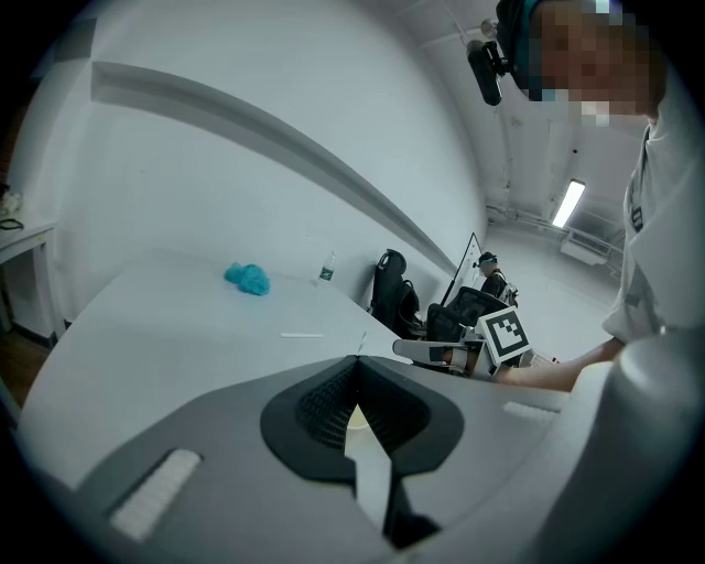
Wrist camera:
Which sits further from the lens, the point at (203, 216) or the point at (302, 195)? It's the point at (302, 195).
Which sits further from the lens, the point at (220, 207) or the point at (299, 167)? It's the point at (299, 167).
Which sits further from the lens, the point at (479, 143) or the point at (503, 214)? It's the point at (503, 214).
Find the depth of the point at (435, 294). The depth is 114.3 inches.
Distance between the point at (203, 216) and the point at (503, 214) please Around 190.9 inches.
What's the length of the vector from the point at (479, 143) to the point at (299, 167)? Close to 101.4 inches.
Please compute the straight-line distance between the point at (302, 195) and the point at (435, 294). The distance is about 110.2 inches.
